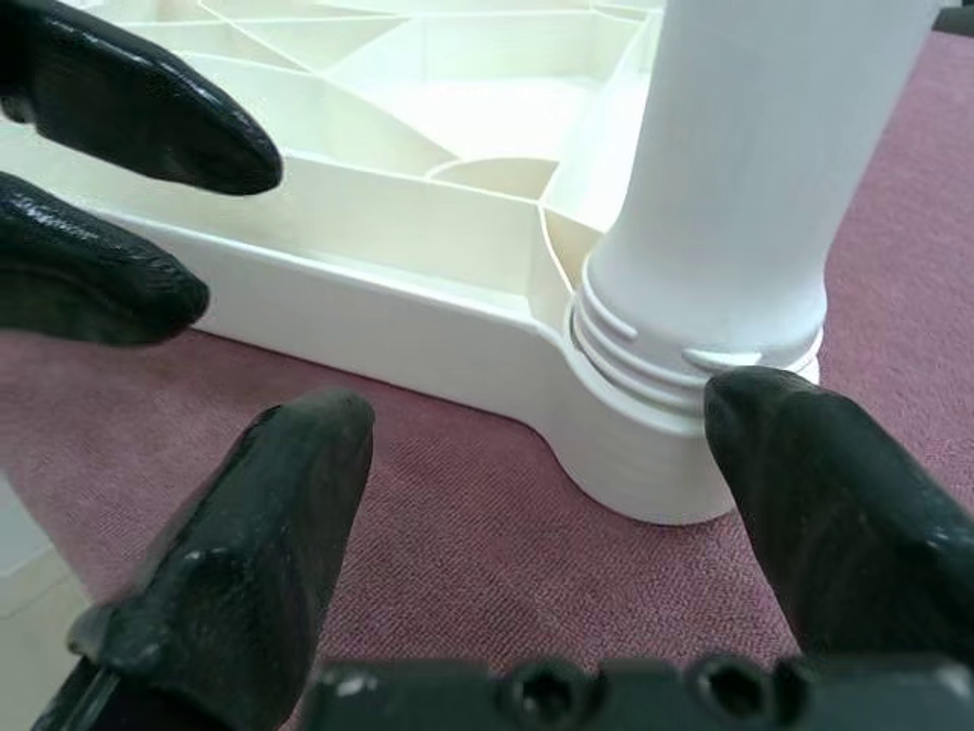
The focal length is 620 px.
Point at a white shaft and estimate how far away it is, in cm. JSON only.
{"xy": [776, 92], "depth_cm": 7.6}
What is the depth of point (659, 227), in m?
0.096
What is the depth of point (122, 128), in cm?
13.6
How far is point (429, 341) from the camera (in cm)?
13.8
